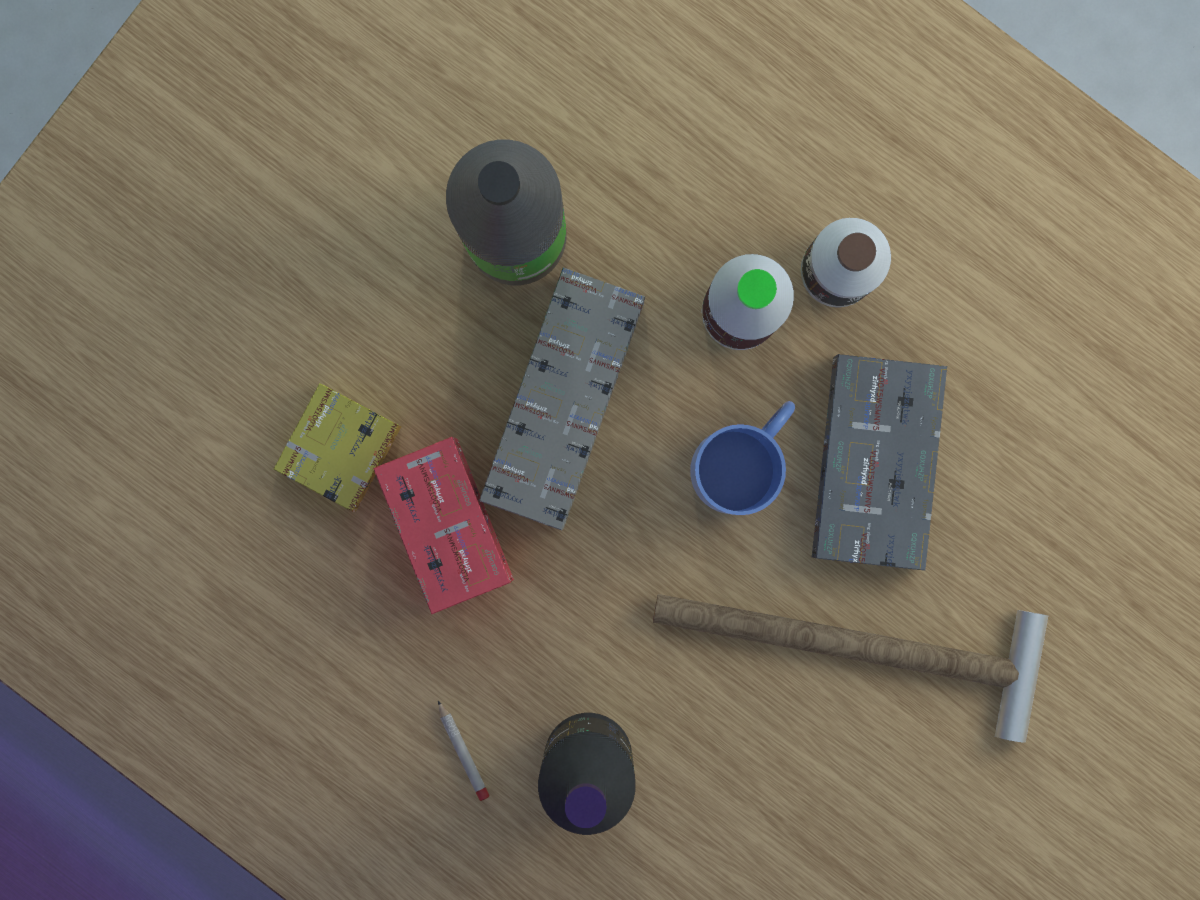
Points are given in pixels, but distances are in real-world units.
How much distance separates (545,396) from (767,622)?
272 mm

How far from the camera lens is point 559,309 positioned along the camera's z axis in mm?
1769

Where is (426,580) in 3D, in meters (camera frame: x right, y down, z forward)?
(-0.144, 0.108, 1.766)

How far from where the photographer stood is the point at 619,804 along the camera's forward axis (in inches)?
63.95

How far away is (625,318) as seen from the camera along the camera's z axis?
1.768 metres

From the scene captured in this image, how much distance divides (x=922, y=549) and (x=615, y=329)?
0.320 metres

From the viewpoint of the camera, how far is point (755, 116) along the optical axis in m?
1.847

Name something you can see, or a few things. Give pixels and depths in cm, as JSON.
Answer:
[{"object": "box", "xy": [879, 462], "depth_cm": 180.1}]

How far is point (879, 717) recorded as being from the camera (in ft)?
6.021

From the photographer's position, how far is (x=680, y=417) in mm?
1841

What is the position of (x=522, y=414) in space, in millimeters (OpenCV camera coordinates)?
(-64, -29, 1767)

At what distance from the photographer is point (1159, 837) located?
6.013 ft

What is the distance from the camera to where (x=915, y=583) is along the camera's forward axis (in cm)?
183.8

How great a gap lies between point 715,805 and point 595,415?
1.172ft

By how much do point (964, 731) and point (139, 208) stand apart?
33.29 inches
